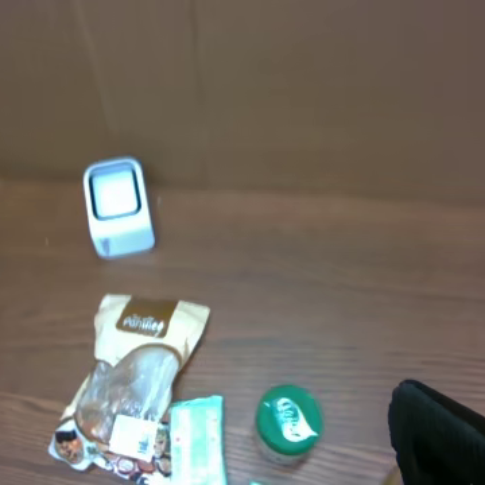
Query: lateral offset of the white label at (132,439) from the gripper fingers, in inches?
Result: 2.2 left
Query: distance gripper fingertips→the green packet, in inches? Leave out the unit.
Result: 17.5
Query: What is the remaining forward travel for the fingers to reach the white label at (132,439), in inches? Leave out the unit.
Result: 10.8
